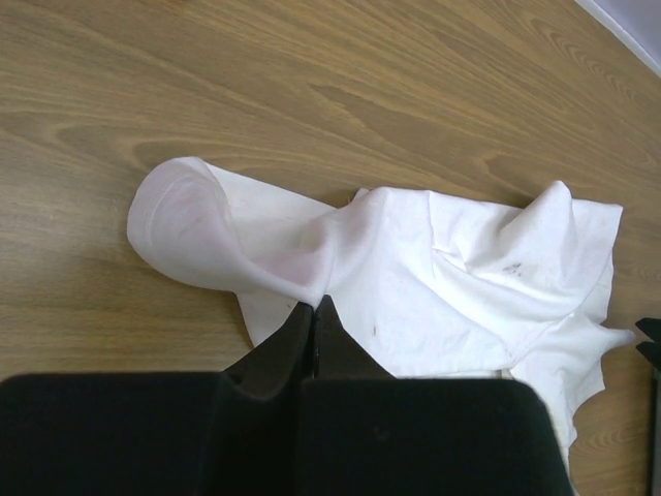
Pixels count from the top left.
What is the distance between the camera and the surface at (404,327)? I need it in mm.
293 mm

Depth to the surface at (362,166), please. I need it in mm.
306 mm

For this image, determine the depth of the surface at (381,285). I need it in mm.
284 mm

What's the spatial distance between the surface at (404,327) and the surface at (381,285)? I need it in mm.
36 mm

